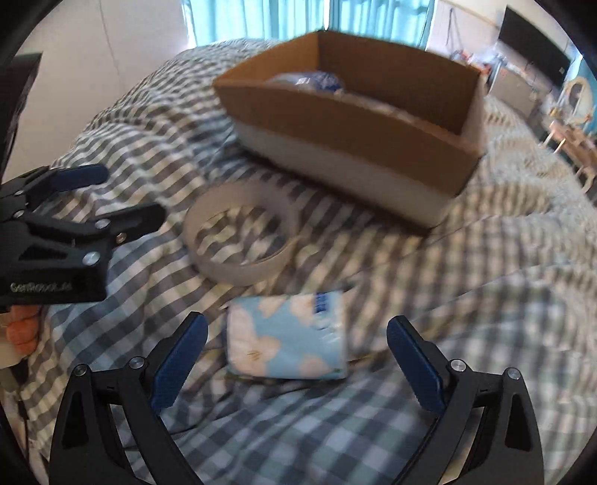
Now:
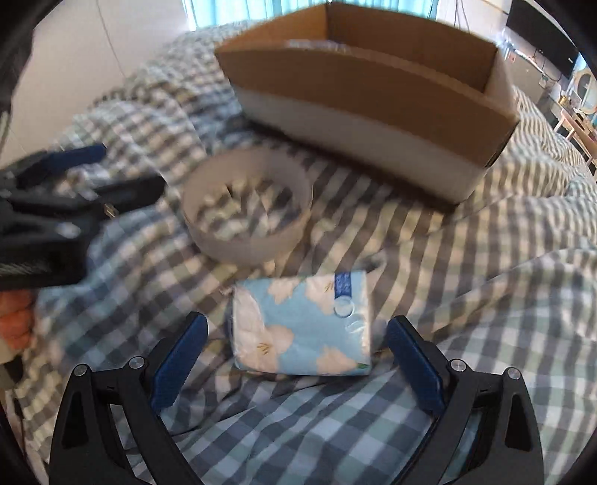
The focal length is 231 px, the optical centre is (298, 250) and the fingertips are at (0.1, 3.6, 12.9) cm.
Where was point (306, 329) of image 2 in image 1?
[291, 339]
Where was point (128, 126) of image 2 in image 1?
[131, 149]
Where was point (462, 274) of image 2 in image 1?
[431, 293]
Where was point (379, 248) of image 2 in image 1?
[357, 270]
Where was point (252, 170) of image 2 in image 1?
[245, 200]
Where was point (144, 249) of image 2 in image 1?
[150, 267]
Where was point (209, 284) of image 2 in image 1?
[207, 300]
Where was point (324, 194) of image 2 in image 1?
[310, 221]
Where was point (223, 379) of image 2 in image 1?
[219, 383]
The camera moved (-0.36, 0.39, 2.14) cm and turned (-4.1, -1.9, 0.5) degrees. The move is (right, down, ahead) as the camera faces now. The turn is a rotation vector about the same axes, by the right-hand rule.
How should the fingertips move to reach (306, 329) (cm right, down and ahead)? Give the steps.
Match in image 1: (291, 339)
Lens distortion: small
Corrected for the turn = (291, 339) rotated by (4.1, 1.9, -0.5) degrees = (299, 320)
Shift in y = 320 − 329 = -9 px, too small to triangulate
Depth ≈ 10.6 cm
Right of the camera ≈ 0.4 cm
Down from the camera ≈ 3.8 cm
From the fingertips = (right, down, depth) − fingertips = (0.4, 3.8, 10.6) − (0.1, 3.6, 12.9) = (0.3, 0.2, -2.3) cm
Is that point where the fingertips would close? yes
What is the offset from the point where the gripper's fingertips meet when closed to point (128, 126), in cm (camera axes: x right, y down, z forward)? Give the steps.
Match in image 1: (131, 149)
Lens distortion: too large to triangulate
Depth ≈ 13.6 cm
Right of the camera ≈ -14.8 cm
Down from the camera ≈ -10.7 cm
From the fingertips = (right, down, depth) − fingertips = (-14.8, -10.7, 13.6) − (0.1, 3.6, 12.9) = (-14.9, -14.3, 0.7) cm
Is that point where the fingertips would close? no
